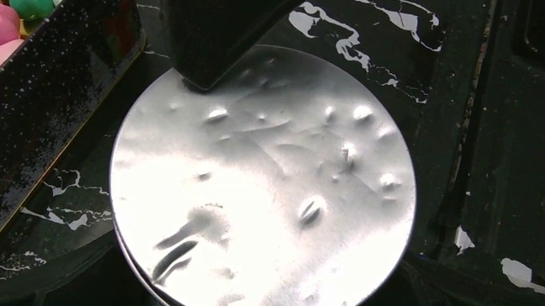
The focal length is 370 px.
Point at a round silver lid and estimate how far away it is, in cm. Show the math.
Position in the image: (262, 178)
Edges: (118, 234), (407, 152)
Size in pixels = sqrt((407 - 118)^2 + (234 - 152)^2) = 300 px
Physical size: about 7.9 cm
Distance = focal length * physical size / size in pixels = 370 * 7.9 / 300 = 9.7 cm
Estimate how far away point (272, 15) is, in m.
0.086
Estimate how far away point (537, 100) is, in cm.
20.6
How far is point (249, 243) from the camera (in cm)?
8.7
